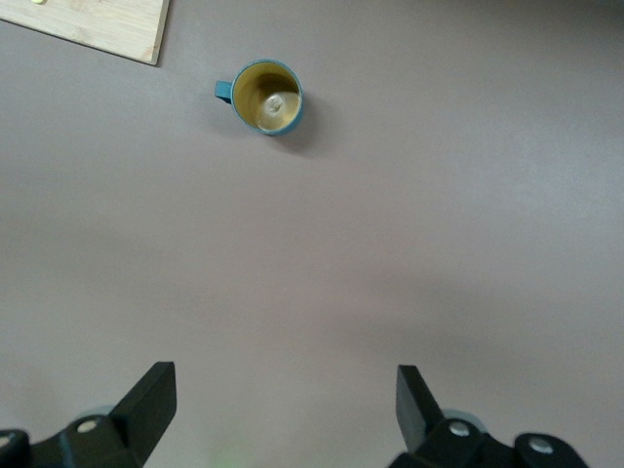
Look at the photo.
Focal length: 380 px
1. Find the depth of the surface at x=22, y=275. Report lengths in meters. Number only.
0.58
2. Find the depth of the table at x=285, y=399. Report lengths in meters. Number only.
0.62
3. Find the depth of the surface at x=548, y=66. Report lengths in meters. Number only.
0.51
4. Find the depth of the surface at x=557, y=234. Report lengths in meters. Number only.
0.55
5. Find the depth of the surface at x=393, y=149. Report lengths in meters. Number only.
0.53
